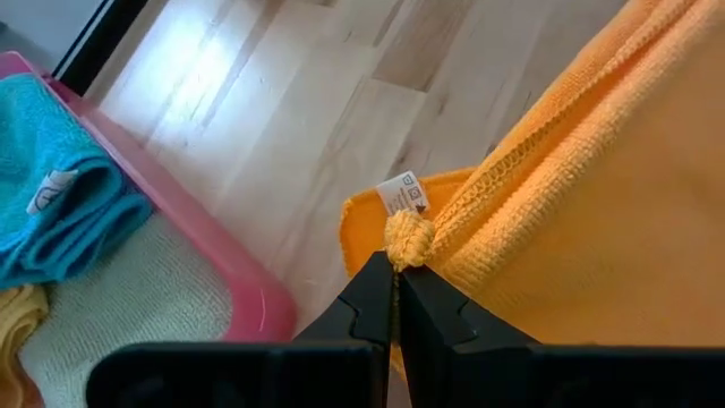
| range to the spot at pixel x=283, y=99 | 24.4 centimeters |
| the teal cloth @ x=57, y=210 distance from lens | 17.3 centimeters |
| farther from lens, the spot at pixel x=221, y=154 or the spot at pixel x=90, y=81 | the spot at pixel x=90, y=81 |
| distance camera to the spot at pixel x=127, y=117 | 28.5 centimeters |
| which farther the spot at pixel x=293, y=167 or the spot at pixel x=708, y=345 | the spot at pixel x=293, y=167 |
